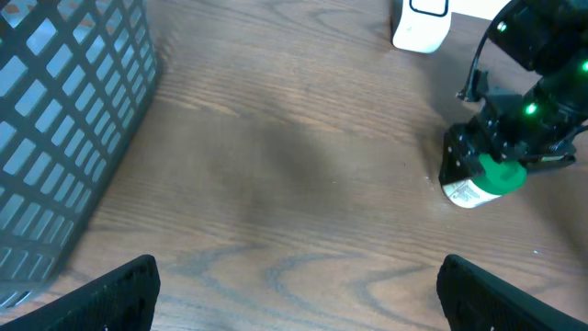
Distance from the fingertips to the green lid: 35.5 cm.
